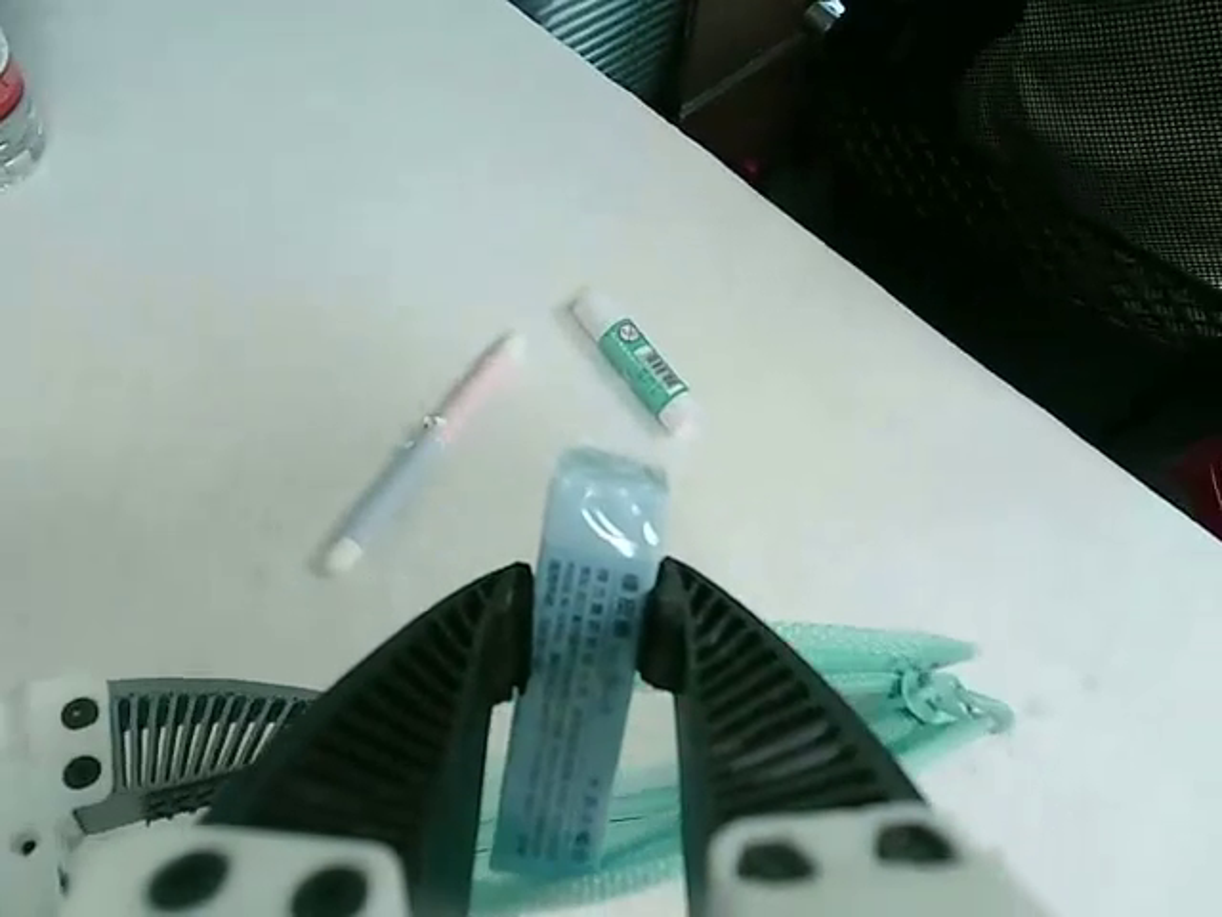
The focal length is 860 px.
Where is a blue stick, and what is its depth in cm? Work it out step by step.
Pixel: (581, 686)
Edges: (530, 659), (634, 675)
Size in the image = √((634 - 530)² + (675 - 659)²) = 105 px
Real size ≈ 1.7 cm
Depth = focal length × real size / size in the image = 860 × 1.7 / 105 = 13.9 cm
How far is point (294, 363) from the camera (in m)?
0.400
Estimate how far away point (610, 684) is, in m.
0.138
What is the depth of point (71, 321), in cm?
39.3
